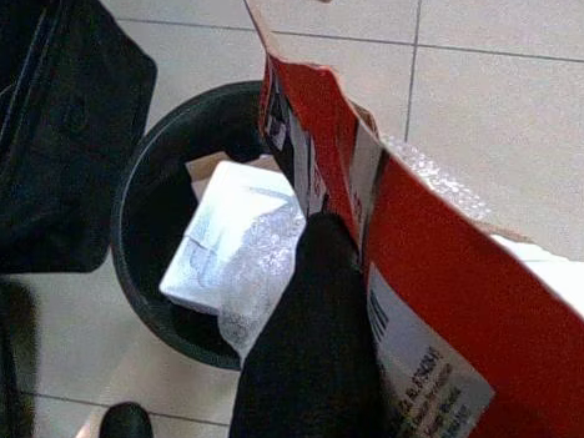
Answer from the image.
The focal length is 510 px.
Tell me the distance from the viewpoint to the surface at [496, 154]. Give it in centimetres.

63.0 cm

Tell me the distance from the viewpoint to the surface at [80, 333]. Give it in centimetres.

65.6 cm

Tell me the distance from the viewpoint to the surface at [572, 89]. Give it in centimetres.

63.0 cm

Tell me the distance from the viewpoint to the surface at [82, 192]. Give it in centimetres.

56.1 cm

Tell me the distance from the viewpoint to the surface at [529, 195]. Give it in centimetres.

61.3 cm

Tell me the distance from the viewpoint to the surface at [472, 105]. Give it in centimetres.

64.6 cm

Distance of the surface at [457, 10] from the lens? Give it in centimetres.

67.3 cm

